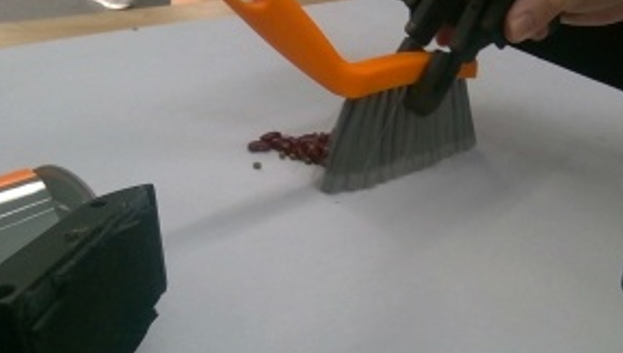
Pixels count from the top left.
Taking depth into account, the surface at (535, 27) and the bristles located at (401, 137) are 10.2 cm apart.
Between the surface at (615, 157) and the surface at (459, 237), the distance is 21.5 cm.
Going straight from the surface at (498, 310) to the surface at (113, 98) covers 28.4 cm.
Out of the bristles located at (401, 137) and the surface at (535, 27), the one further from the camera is the bristles located at (401, 137).
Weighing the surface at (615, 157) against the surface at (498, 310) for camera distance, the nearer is the surface at (498, 310).
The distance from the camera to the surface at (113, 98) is 33.7 cm.
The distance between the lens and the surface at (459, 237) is 26.8 cm.
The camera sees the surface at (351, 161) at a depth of 29.0 cm.
